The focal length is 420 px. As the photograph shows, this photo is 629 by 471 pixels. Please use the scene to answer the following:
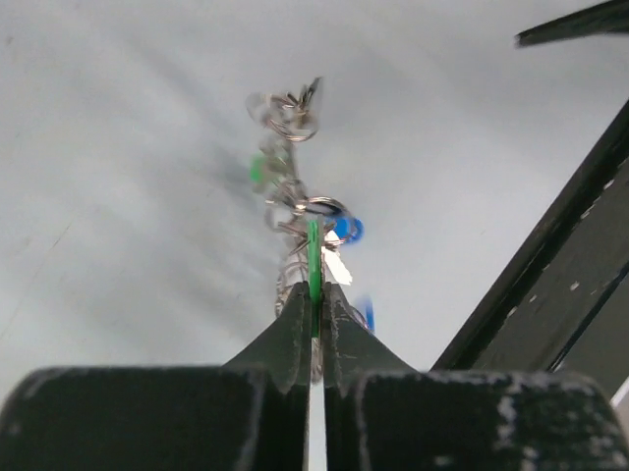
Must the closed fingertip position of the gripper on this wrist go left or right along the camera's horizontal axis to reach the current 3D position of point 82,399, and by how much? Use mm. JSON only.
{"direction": "left", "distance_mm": 20}

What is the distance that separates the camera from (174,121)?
0.336 m

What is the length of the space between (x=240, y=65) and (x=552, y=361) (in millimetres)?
359

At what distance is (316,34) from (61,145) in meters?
0.220

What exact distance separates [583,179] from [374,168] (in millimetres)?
181

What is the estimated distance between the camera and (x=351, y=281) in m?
0.347

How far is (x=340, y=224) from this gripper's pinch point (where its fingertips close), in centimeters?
19.8

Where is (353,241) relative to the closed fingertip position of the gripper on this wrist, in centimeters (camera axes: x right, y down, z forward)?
(3.0, -1.4, 19.9)

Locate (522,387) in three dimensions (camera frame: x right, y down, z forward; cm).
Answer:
(1.7, 1.2, 3.3)

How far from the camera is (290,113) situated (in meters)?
0.338

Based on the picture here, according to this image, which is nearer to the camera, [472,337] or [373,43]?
[373,43]

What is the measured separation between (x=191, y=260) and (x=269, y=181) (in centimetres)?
9.0

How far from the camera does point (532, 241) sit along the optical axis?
0.355 meters

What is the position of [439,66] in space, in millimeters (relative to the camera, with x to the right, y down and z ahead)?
(102, -138, 341)

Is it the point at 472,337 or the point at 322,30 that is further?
the point at 472,337

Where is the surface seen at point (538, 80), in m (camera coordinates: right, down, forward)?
(0.186, -0.129, 0.345)

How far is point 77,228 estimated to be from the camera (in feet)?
1.115

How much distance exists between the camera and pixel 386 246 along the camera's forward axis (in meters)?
0.350

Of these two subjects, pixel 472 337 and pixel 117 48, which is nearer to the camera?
pixel 117 48

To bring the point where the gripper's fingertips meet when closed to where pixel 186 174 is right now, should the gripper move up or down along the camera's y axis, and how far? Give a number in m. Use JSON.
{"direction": "up", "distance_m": 0.068}

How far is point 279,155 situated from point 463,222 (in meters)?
0.162

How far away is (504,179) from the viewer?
1.148ft

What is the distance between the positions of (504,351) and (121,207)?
0.339 metres

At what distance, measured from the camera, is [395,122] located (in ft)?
1.124

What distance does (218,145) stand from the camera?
1.112 ft
